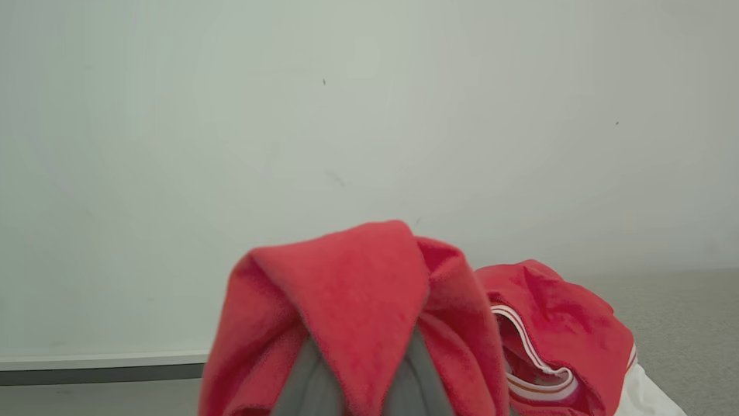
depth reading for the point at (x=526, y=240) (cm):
78.1
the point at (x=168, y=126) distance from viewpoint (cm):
63.3
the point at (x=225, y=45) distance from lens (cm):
61.2
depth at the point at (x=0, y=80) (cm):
58.1
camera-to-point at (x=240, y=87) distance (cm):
63.1
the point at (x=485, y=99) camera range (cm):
68.4
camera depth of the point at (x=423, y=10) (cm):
63.2
